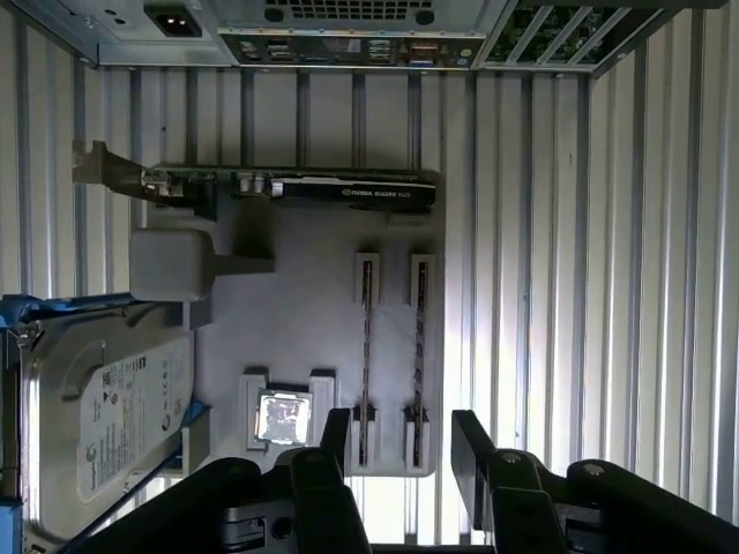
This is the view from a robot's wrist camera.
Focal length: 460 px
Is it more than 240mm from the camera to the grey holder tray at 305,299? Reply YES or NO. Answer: YES.
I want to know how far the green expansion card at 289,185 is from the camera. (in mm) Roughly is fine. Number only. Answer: 240
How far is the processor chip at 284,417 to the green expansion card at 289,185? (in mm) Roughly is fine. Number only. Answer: 158
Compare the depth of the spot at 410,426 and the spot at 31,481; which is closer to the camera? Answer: spot at 31,481
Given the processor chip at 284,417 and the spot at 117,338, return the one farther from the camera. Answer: processor chip at 284,417
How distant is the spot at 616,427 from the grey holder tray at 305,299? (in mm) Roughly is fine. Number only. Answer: 241
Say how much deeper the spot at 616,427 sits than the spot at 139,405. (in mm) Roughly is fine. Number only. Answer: 84
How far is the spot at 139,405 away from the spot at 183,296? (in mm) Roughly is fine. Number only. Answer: 102
